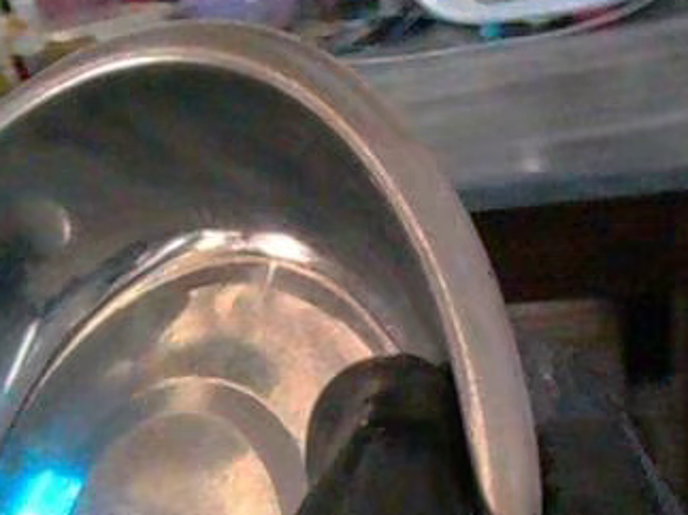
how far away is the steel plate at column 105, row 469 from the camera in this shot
It's 16 cm away.
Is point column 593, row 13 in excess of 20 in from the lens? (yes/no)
Yes.
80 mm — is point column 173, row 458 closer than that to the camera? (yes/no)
No.
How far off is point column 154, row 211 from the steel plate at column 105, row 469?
It's about 5 cm.
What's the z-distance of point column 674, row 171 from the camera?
Its depth is about 43 cm.
